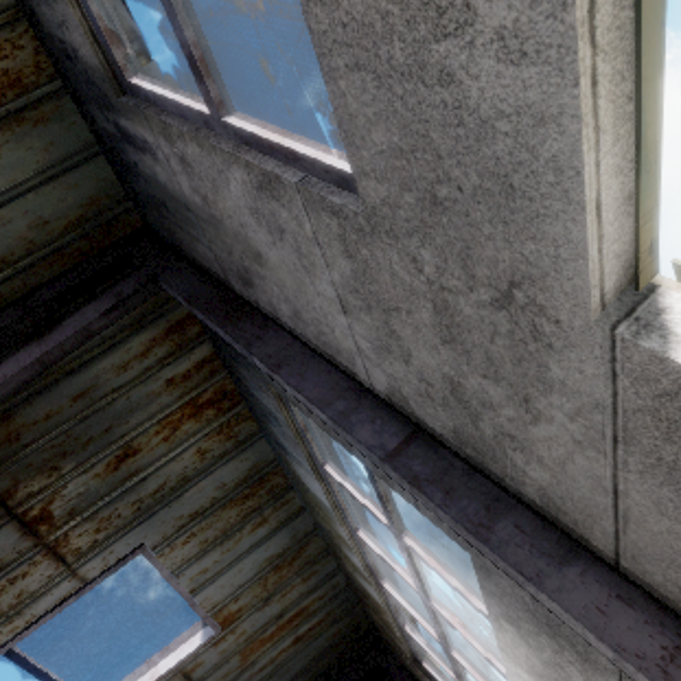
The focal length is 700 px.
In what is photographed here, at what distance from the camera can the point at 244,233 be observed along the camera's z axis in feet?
11.6

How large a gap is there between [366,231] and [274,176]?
55cm

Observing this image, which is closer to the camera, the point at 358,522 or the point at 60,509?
the point at 60,509

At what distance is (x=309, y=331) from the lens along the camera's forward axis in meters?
3.71

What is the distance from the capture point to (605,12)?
4.20 feet

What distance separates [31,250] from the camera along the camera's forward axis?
16.2ft

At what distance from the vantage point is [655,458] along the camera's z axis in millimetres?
1955

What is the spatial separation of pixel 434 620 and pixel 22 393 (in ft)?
13.4

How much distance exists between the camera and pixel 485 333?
7.40 ft

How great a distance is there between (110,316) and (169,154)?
144 cm

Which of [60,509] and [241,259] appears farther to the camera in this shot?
[60,509]

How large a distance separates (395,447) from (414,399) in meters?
0.29

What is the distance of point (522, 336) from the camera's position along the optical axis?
2.09 meters

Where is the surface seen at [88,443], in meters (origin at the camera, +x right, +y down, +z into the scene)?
(-2.13, 0.85, 6.02)

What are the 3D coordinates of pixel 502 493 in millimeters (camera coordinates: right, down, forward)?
(680, 632, 2970)

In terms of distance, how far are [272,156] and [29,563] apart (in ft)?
16.6

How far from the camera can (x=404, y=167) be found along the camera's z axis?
6.55 ft

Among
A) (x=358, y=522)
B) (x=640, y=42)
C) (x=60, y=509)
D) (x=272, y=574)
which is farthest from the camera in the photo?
(x=272, y=574)

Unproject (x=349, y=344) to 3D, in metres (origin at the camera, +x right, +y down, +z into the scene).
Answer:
(0.04, 0.01, 3.35)

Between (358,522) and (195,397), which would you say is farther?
(358,522)

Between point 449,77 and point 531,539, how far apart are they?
1.90 meters

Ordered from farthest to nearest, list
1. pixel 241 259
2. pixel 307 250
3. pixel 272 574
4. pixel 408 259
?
pixel 272 574 → pixel 241 259 → pixel 307 250 → pixel 408 259

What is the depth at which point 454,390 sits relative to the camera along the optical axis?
8.96 ft
